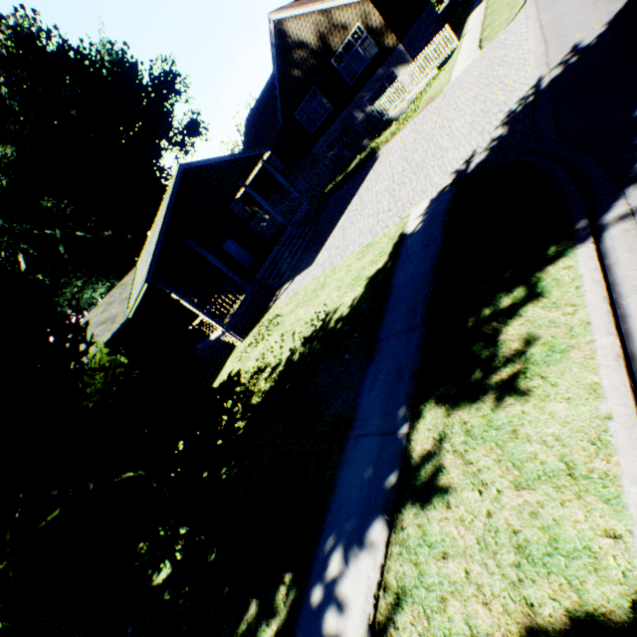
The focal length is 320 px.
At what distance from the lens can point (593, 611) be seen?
1.96m

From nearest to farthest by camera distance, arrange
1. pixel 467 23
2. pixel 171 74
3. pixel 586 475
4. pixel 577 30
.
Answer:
pixel 586 475, pixel 577 30, pixel 467 23, pixel 171 74

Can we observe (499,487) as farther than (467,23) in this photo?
No

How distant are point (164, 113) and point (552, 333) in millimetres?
41419

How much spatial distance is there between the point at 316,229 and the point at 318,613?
16046 mm

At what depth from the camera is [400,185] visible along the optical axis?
34.9ft

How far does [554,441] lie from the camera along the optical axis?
2.68 meters

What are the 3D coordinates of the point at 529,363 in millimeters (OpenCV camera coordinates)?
(2160, 465, 3268)

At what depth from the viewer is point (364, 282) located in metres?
8.02

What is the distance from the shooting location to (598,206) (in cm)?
397

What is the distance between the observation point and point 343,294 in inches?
339

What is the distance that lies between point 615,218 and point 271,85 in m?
40.0

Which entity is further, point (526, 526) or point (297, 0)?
point (297, 0)

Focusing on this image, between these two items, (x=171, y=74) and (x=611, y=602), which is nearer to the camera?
(x=611, y=602)

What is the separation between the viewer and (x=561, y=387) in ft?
9.48

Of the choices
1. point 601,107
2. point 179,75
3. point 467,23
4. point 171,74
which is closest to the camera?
point 601,107

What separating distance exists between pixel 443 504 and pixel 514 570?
0.74 metres

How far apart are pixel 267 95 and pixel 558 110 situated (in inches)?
1467

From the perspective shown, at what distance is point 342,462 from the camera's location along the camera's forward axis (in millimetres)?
4473

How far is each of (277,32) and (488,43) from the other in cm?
1687

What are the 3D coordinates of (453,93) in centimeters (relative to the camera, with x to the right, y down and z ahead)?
(539, -901, 1273)

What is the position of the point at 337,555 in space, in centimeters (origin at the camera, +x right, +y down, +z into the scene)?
(22, 269, 361)

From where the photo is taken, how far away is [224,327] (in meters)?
13.8
